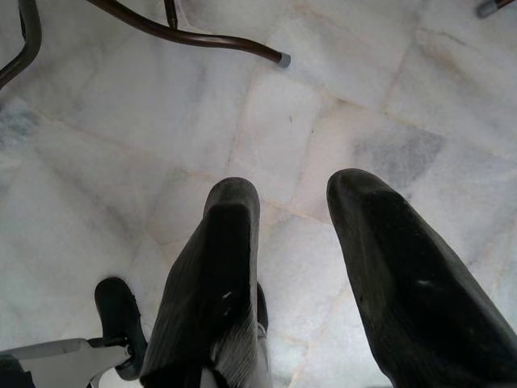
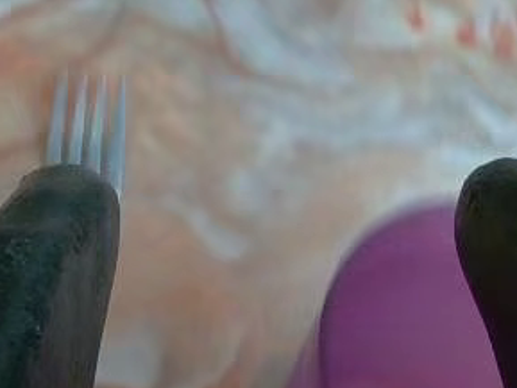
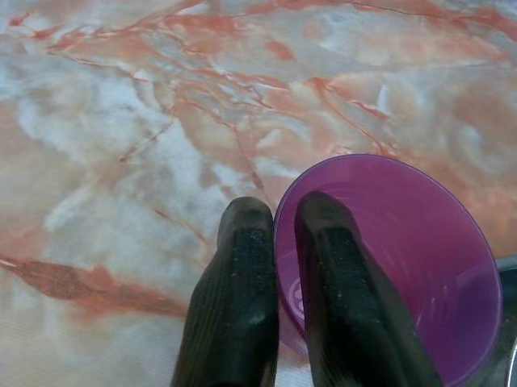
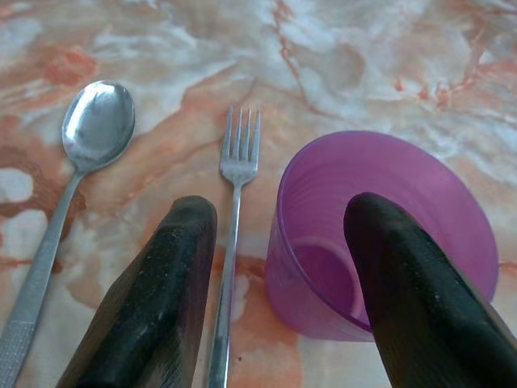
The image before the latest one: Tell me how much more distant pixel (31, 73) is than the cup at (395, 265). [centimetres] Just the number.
7.9
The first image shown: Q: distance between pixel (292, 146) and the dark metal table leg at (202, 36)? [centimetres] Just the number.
26.4
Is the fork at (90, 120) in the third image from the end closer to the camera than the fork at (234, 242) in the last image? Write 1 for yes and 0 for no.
0
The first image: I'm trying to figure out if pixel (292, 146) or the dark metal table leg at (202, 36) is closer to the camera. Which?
dark metal table leg at (202, 36)
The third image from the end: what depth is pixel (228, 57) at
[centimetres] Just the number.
27.4
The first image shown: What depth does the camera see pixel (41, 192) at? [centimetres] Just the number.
67.2
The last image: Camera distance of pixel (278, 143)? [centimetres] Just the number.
22.7
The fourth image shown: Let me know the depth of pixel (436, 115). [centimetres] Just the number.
27.3
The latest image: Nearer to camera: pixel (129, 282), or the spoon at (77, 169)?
pixel (129, 282)
